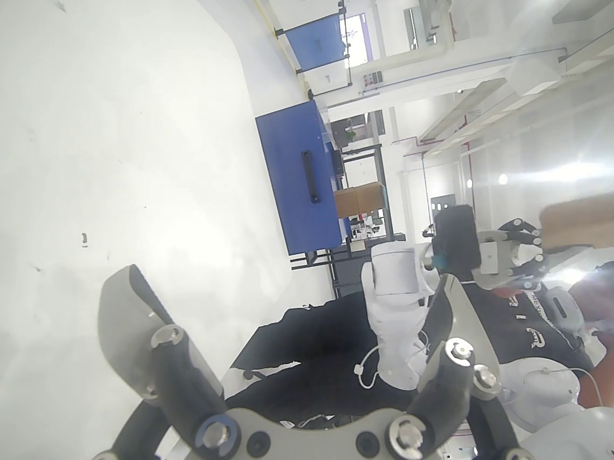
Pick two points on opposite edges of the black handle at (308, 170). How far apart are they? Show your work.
Physical size: about 13.9 cm
Opposite edges: (305, 151), (315, 202)
Apparent size = sqrt((315 - 305)^2 + (202 - 151)^2) = 52 px
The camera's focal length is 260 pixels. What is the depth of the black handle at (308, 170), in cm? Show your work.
Distance from the camera = focal length * physical size / apparent size = 260 * 13.9 / 52 = 69.5 cm
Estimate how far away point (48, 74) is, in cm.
18.0
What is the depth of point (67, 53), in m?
0.20
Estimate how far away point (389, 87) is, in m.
5.40
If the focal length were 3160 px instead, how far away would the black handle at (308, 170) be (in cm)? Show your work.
Distance from the camera = focal length * physical size / apparent size = 3160 * 13.9 / 52 = 844.7 cm
